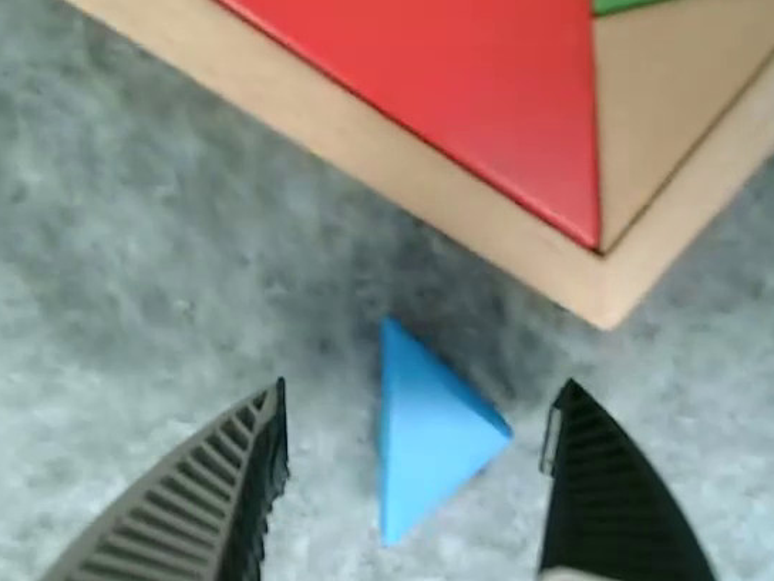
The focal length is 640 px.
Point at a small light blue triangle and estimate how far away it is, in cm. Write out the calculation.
Location: (430, 430)
Edge pixels: (377, 432), (511, 432)
Size in the image = 511 - 377 = 134 px
Real size ~ 2.5 cm
Depth = focal length * real size / size in the image = 640 * 2.5 / 134 = 11.9 cm
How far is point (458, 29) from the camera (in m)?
0.09
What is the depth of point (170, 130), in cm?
9.8
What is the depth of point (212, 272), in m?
0.11
